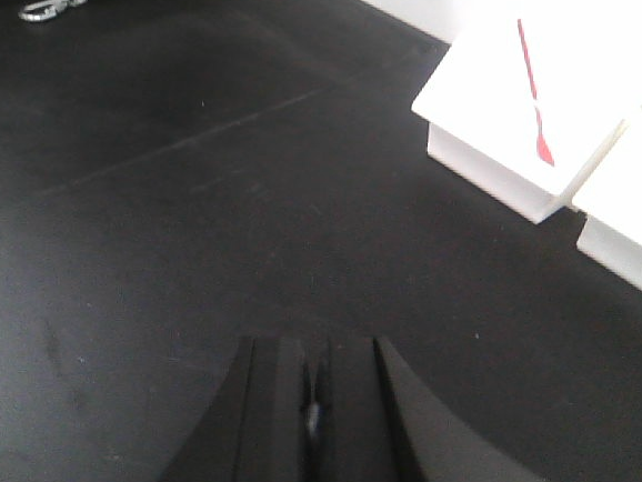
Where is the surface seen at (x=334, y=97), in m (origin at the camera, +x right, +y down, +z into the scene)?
(0.017, -0.177, 0.670)

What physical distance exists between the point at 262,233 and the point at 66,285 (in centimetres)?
16.4

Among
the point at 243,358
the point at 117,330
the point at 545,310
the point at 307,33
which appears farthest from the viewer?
the point at 307,33

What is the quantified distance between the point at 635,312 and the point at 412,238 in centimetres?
18.4

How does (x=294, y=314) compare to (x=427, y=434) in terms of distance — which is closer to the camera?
(x=427, y=434)

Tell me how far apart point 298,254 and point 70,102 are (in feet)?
1.101

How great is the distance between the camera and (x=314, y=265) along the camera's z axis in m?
0.463

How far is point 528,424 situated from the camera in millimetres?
370

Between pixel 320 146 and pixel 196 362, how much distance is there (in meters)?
0.293

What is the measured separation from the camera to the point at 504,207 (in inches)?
20.70

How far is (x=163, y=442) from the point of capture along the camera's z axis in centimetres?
34.3

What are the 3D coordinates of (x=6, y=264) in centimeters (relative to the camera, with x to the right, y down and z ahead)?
(-24.8, 1.9, 43.0)

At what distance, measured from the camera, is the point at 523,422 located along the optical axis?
371 millimetres

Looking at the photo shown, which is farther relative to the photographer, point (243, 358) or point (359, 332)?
point (359, 332)

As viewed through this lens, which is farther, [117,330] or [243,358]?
[117,330]

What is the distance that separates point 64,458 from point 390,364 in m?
0.304

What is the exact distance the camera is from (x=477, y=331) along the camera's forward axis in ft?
1.389

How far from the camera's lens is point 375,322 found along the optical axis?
0.423 meters

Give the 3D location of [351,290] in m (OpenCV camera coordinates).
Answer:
(0.025, 0.040, 0.445)

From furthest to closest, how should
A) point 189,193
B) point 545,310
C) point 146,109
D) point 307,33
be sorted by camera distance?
point 307,33 > point 146,109 > point 189,193 > point 545,310

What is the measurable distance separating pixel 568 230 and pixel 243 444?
1.609 feet

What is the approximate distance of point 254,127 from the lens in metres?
0.613

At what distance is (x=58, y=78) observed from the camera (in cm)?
64.4
